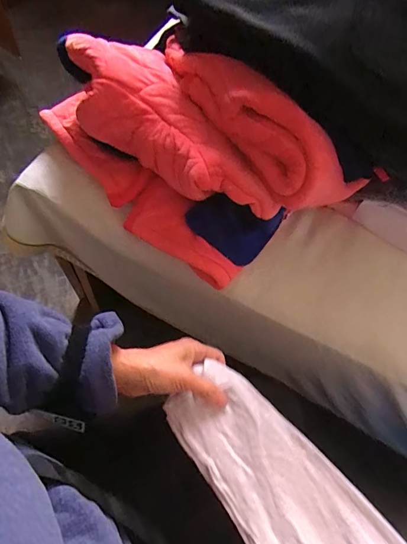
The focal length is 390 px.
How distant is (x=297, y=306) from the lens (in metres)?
0.524

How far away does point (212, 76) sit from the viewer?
1.611ft

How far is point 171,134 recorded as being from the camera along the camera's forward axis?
482mm

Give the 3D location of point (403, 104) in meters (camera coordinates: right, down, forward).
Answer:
(0.201, -0.169, 0.388)

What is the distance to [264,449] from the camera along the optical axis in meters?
0.412

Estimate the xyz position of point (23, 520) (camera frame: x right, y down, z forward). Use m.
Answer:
(-0.095, 0.132, 0.205)

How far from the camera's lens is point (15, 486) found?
0.218 meters

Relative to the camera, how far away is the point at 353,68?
15.46 inches

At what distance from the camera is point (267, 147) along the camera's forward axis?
1.456 feet

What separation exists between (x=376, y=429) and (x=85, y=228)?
55.4 centimetres

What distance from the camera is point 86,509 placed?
304mm

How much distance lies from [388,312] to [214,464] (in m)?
0.300

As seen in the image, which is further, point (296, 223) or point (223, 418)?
point (296, 223)

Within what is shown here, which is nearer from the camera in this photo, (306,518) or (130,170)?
(306,518)

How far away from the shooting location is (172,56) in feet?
1.782

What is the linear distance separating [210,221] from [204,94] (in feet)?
0.538

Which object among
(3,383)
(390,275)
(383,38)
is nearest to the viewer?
(3,383)

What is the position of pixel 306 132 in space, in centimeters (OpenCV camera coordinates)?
(11.2, -15.1, 41.9)

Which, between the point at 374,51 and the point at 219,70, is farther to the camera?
the point at 219,70

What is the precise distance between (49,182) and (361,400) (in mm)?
570

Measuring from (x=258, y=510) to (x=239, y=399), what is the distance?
0.110 meters

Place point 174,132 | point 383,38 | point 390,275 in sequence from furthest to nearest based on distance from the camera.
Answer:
point 390,275, point 174,132, point 383,38

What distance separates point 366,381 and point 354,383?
21 millimetres
